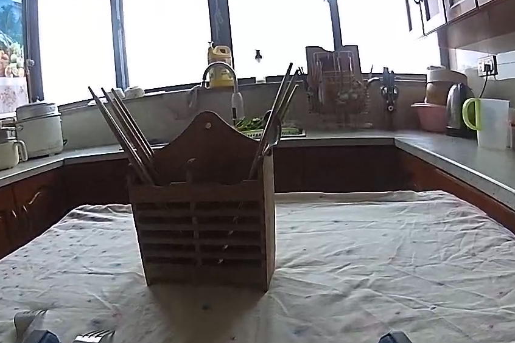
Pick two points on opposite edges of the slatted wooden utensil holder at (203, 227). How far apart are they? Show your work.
Real size ≈ 19.3 cm
Edge pixels: (201, 113), (201, 284)
Size in pixels = 284 - 113 = 171 px
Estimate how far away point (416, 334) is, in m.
0.273
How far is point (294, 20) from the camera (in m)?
1.887
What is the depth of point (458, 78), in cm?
134.7
